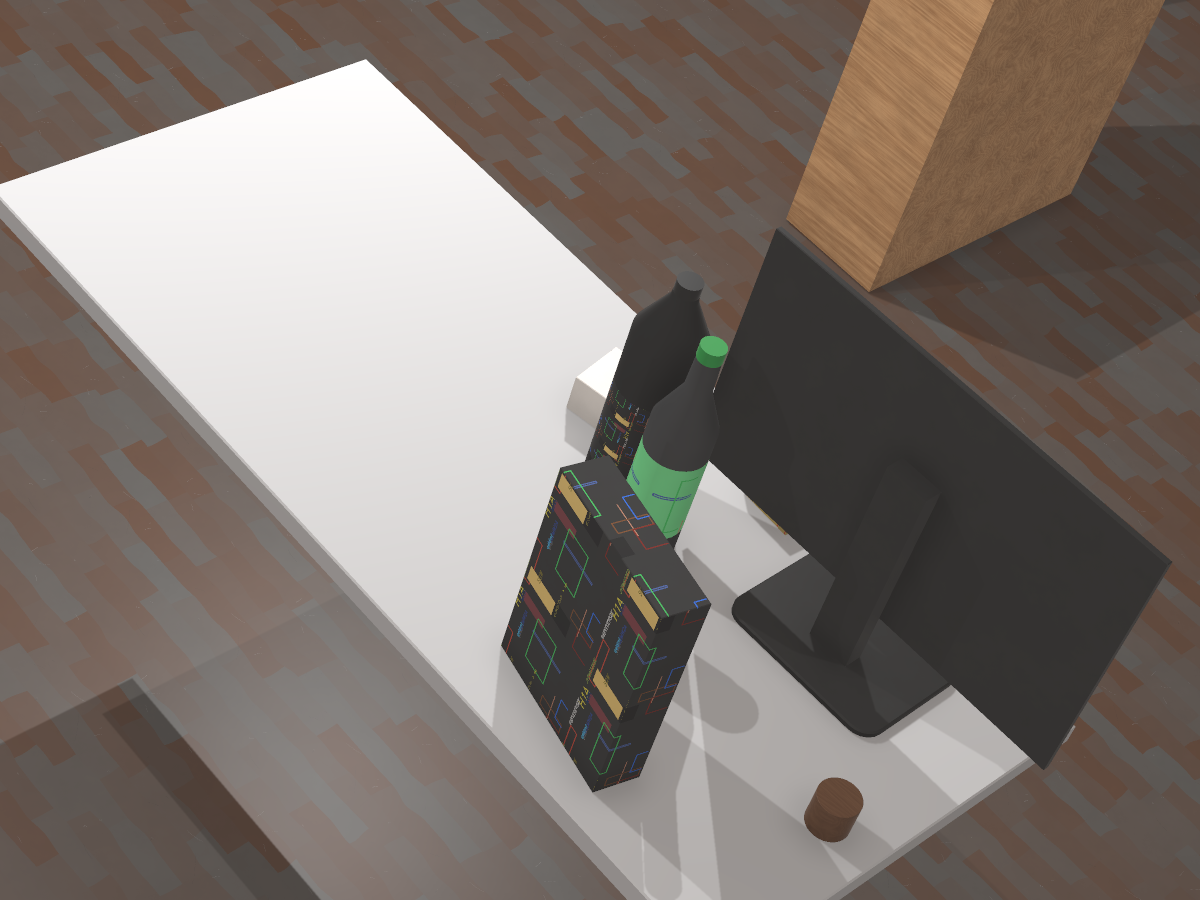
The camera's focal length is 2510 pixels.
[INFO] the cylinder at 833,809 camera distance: 2.5 m.
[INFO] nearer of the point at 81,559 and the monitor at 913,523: The monitor at 913,523.
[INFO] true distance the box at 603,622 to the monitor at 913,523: 0.4 m.
